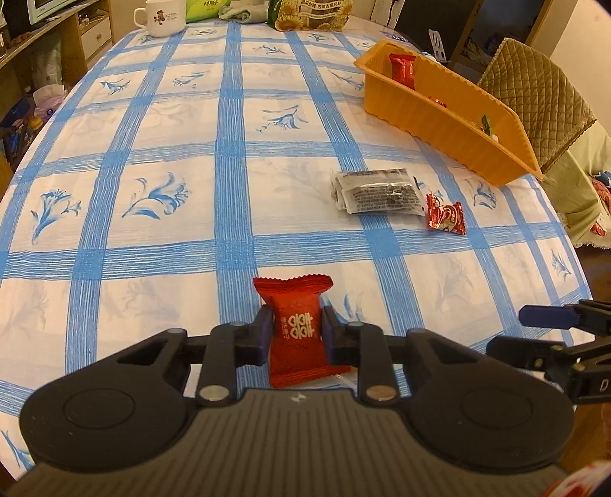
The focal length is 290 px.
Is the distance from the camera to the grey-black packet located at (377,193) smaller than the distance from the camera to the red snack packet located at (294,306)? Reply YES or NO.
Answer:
NO.
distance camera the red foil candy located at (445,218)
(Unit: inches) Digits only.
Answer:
9.5
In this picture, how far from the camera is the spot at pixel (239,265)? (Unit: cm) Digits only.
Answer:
19.9
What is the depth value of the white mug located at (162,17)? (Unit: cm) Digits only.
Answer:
37.0
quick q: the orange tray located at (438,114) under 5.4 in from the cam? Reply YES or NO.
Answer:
NO.
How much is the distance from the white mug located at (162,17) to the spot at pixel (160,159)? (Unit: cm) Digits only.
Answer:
39.5
